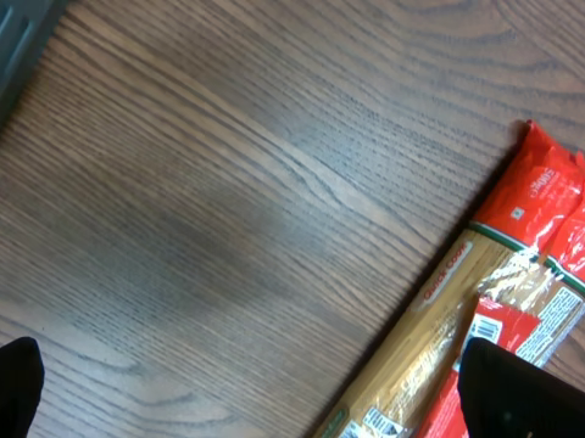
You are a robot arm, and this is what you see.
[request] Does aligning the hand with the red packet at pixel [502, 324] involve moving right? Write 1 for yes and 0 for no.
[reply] 1
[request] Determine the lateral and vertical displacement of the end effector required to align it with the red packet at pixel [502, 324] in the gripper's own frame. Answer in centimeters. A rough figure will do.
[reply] right 14 centimeters and down 7 centimeters
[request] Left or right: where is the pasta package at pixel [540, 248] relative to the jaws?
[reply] right
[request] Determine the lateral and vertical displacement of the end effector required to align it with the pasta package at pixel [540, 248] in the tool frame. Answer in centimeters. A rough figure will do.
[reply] right 16 centimeters and down 3 centimeters
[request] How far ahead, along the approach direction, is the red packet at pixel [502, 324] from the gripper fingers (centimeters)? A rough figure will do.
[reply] 9 centimeters
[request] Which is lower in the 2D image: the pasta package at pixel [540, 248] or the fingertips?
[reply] the fingertips
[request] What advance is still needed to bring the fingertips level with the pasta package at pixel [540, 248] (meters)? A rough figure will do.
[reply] 0.11 meters
